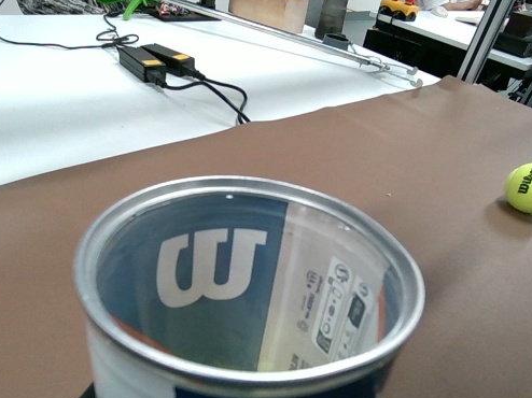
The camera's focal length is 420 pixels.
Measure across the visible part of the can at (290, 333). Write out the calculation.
Actual size ≈ 7.5 cm
Endpoints: (87, 333), (410, 333)
Apparent size = 410 − 87 = 323 px
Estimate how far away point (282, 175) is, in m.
0.532
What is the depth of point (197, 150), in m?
0.550
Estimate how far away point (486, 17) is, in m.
0.943
